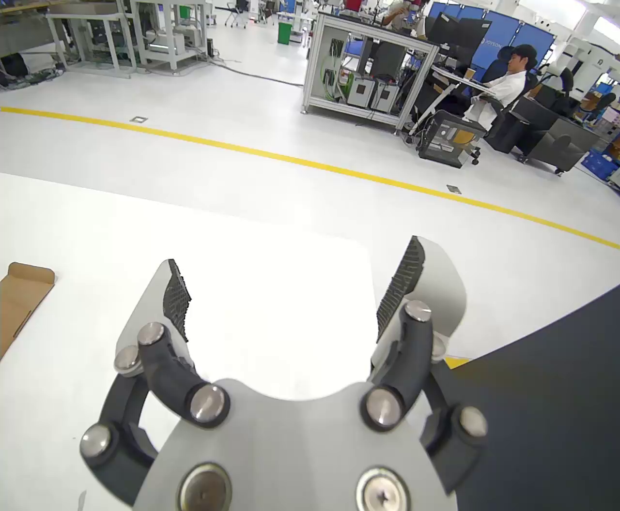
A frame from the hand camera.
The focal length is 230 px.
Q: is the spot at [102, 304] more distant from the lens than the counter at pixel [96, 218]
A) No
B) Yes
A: A
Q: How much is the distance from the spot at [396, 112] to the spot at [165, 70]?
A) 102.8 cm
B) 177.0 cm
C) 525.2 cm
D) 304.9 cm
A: D
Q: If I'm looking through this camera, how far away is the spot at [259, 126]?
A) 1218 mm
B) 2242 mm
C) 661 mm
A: B
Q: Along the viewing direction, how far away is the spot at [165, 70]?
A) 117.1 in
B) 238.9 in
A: A
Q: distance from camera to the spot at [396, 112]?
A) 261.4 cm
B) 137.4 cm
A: A
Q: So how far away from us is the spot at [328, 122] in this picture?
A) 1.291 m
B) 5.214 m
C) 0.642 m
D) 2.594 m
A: D
